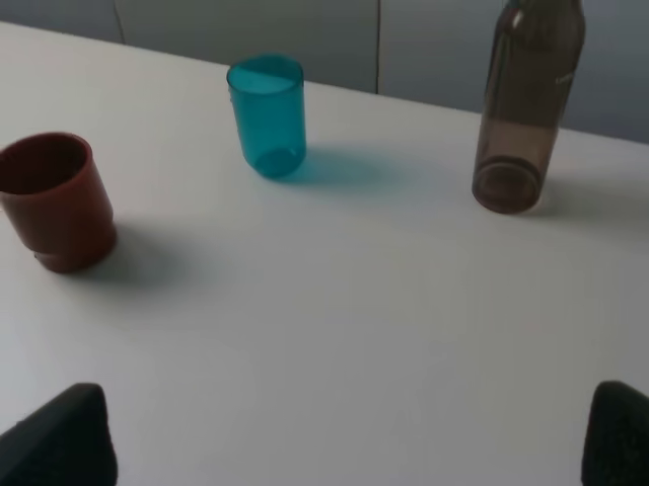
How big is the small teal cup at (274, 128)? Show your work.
True size ≈ 9.9 cm
Opposite edges: (261, 55), (283, 177)
Size in pixels = √((283 - 261)² + (177 - 55)²) = 124 px
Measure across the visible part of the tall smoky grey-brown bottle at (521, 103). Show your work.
True size ≈ 5.3 cm
Opposite edges: (485, 98), (564, 110)
Size in pixels = √((564 - 485)² + (110 - 98)²) = 80 px
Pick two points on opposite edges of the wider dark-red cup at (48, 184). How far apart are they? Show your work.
True size ≈ 9.8 cm
Opposite edges: (32, 136), (78, 270)
Size in pixels = √((78 - 32)² + (270 - 136)²) = 142 px
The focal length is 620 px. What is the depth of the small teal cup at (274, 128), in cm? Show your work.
Depth = focal length · true size / size in pixels = 620 · 9.9 / 124 = 49.5 cm
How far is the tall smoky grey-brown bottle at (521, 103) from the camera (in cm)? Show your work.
Depth = focal length · true size / size in pixels = 620 · 5.3 / 80 = 41.1 cm
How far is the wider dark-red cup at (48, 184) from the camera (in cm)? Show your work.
Depth = focal length · true size / size in pixels = 620 · 9.8 / 142 = 42.8 cm
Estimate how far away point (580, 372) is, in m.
0.375
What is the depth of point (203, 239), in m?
0.466
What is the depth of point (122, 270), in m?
0.447
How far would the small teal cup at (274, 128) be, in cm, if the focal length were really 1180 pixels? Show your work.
Depth = focal length · true size / size in pixels = 1180 · 9.9 / 124 = 94.2 cm
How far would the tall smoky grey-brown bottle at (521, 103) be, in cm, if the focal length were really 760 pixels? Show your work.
Depth = focal length · true size / size in pixels = 760 · 5.3 / 80 = 50.4 cm
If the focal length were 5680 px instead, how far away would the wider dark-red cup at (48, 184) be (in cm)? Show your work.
Depth = focal length · true size / size in pixels = 5680 · 9.8 / 142 = 392.0 cm
